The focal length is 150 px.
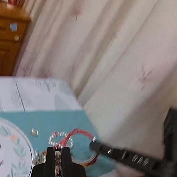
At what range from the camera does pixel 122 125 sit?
44.9cm

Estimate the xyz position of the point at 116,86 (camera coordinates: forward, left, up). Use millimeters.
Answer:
(455, -84, 9)

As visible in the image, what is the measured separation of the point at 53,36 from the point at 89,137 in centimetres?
46.3

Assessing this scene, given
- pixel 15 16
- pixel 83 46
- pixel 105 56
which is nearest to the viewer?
pixel 105 56

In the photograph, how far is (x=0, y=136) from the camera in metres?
0.29

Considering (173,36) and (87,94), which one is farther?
(87,94)

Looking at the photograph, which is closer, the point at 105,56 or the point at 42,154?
the point at 42,154

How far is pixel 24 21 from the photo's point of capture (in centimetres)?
82.2

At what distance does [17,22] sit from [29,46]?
0.17 meters

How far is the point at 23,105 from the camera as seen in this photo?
40.1cm

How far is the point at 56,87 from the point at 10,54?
1.921ft

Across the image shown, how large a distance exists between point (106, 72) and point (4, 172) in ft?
1.37

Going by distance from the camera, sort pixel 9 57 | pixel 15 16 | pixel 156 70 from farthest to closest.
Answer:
pixel 9 57 → pixel 15 16 → pixel 156 70

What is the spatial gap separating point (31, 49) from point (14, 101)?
50.9cm

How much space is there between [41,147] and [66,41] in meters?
0.48

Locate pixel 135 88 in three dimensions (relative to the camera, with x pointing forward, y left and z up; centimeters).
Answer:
(41.3, -12.9, 0.2)

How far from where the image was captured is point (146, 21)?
37.6cm

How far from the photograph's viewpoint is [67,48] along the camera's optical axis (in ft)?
2.20

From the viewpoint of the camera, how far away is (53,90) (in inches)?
20.77

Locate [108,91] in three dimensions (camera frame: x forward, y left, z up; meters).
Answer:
(0.477, -0.061, -0.008)

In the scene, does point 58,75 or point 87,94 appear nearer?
point 87,94

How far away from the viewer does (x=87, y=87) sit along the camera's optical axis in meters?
0.60

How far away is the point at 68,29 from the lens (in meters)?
0.64
